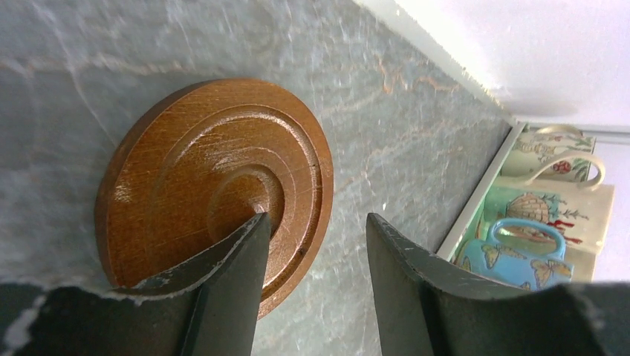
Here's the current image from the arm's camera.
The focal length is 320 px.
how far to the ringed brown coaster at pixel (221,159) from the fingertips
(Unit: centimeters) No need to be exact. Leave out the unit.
5
